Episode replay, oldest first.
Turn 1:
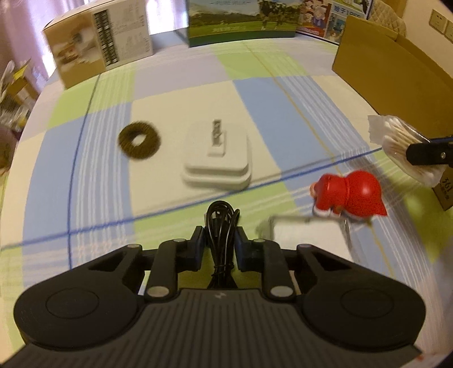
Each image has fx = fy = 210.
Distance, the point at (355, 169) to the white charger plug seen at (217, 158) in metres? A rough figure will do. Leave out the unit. 0.17
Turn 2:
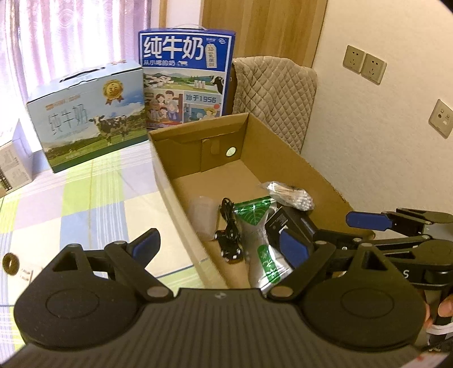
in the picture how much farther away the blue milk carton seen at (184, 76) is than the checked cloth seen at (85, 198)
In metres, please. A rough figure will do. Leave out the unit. 0.08
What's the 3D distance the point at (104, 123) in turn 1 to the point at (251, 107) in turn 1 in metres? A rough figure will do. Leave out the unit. 0.19
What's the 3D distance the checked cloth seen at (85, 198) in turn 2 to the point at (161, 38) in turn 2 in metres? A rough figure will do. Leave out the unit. 0.39
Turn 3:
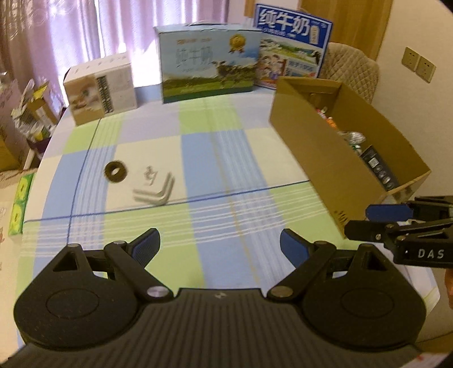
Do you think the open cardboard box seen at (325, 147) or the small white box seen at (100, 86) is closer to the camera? open cardboard box
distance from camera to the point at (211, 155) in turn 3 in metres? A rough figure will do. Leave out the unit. 0.42
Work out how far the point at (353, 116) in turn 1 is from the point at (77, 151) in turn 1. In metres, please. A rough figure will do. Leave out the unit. 0.39
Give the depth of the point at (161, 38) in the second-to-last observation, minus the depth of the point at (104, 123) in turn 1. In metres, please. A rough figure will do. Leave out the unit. 0.15
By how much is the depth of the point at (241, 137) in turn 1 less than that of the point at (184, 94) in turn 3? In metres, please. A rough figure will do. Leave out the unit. 0.35
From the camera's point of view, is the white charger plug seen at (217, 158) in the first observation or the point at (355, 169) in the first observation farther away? point at (355, 169) in the first observation
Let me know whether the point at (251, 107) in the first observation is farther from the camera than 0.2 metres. yep
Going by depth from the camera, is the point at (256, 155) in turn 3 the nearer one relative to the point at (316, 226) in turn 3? nope
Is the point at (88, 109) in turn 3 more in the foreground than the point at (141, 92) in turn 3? yep
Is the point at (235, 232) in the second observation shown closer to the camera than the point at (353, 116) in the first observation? nope
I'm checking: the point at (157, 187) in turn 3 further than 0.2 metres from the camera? yep
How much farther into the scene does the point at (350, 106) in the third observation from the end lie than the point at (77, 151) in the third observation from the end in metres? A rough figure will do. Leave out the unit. 0.06
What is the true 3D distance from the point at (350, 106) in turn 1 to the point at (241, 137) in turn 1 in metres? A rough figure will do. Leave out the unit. 0.22
